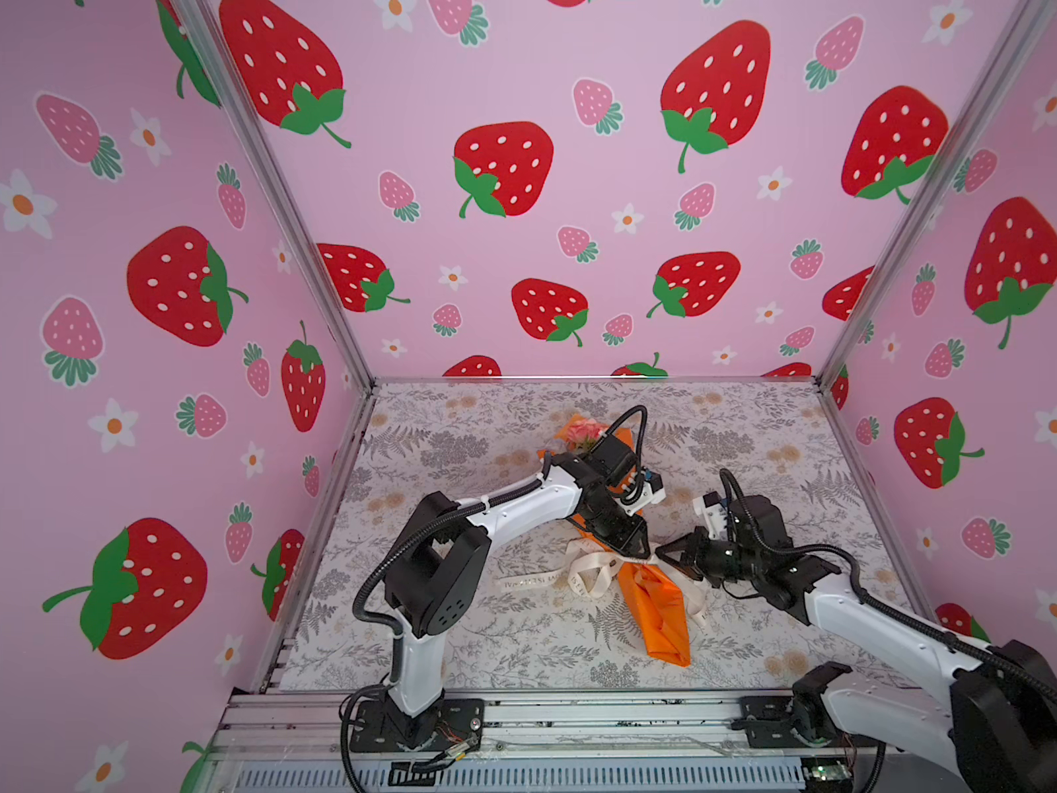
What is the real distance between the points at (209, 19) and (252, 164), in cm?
19.4
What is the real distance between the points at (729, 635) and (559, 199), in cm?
86.4
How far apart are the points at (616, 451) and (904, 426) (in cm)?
64.7
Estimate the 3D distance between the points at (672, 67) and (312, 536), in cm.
109.7
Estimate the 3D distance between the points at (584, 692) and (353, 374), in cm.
91.6
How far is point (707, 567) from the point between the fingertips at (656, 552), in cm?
10.8
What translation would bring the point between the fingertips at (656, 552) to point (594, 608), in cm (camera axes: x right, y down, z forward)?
-10.5, 11.2, 4.2
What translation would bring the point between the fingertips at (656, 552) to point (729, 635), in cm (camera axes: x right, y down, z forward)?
13.1, 14.8, 1.4
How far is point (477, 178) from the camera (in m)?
0.894
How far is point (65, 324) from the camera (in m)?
0.529
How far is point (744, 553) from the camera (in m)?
0.711
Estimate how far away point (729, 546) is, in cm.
73.6
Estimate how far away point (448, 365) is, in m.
1.247
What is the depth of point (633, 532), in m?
0.763
